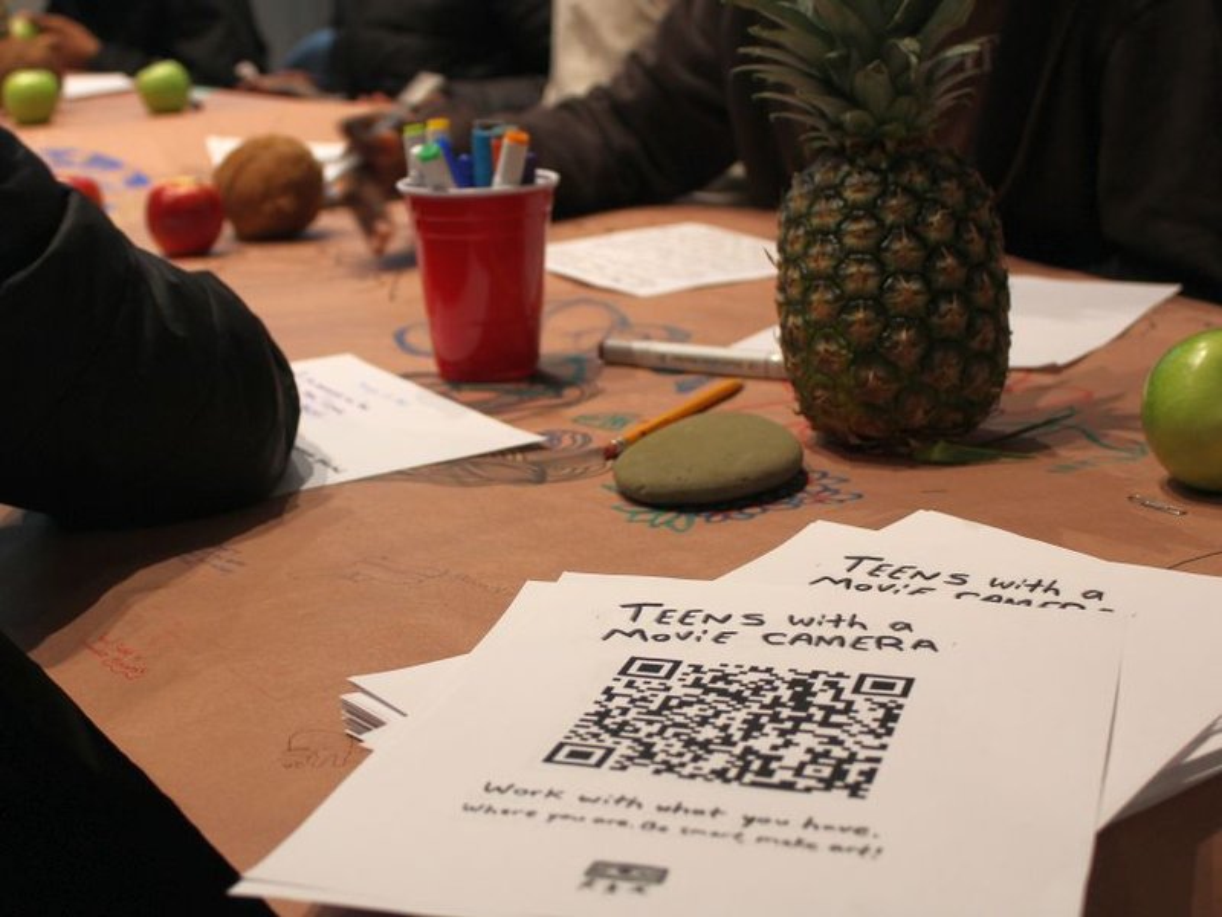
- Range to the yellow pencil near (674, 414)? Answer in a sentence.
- It's about 1.21 m away.
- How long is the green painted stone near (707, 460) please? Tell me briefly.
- Approximately 0.10 m.
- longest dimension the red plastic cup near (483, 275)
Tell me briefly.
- 0.11 m.
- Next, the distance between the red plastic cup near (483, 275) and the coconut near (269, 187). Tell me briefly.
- Around 0.47 m, point to point.
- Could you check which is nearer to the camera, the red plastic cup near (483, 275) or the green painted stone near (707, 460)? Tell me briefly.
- the green painted stone
